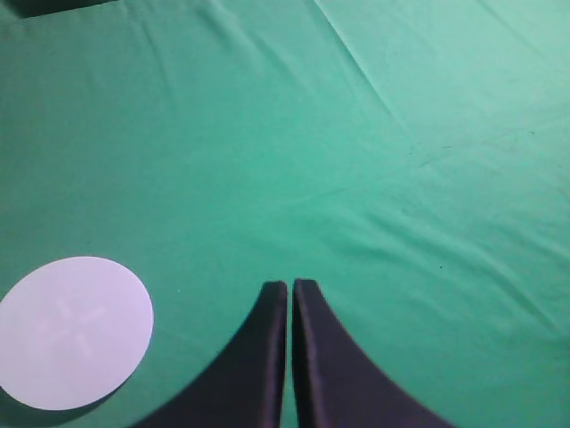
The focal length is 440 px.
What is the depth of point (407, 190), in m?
0.44
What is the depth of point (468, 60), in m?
0.55
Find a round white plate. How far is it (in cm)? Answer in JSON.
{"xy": [72, 333], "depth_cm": 34.5}
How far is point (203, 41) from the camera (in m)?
0.55
